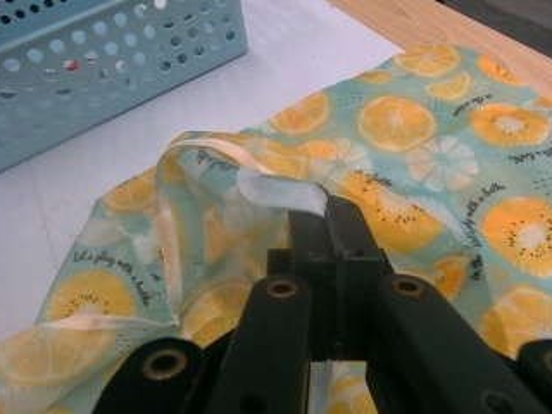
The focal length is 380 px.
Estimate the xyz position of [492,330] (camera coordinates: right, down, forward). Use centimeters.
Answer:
(10.4, 5.9, 17.5)

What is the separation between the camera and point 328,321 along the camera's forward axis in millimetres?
81

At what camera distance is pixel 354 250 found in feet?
0.267

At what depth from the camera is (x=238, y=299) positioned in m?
0.180

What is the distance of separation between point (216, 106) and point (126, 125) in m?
0.072

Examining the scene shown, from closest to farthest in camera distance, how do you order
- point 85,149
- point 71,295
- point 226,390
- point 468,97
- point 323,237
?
point 226,390 < point 323,237 < point 71,295 < point 468,97 < point 85,149

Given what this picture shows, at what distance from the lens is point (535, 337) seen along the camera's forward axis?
17.0cm

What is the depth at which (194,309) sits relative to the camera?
18.4 cm

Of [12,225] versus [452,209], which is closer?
[452,209]

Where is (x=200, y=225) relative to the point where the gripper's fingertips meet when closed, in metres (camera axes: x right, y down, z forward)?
(-0.046, 0.002, 0.059)

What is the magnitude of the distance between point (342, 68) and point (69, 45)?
19.7 cm

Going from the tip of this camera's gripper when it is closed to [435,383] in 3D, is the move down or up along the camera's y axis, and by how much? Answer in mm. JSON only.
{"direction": "down", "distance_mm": 17}

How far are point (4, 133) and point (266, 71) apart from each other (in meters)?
0.198

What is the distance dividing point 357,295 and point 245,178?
0.205 ft

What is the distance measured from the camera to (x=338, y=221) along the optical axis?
0.310ft

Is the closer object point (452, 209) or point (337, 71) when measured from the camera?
point (452, 209)

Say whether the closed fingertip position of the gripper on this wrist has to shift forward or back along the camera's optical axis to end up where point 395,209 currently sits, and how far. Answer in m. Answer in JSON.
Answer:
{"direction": "forward", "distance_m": 0.081}

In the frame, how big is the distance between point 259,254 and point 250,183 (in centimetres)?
4.4

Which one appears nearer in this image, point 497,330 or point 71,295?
point 497,330

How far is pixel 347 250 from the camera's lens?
8.1 centimetres

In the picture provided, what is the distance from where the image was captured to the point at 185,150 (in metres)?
0.149

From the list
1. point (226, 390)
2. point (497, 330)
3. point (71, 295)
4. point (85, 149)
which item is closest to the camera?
point (226, 390)

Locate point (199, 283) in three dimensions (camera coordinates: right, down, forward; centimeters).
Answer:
(-3.7, 3.7, 18.3)

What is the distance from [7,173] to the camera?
0.288 m

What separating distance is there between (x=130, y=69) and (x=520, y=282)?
285 mm

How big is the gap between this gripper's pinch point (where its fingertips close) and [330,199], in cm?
1.1

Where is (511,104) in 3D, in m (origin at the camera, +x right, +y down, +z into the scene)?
(0.163, -0.071, 0.252)
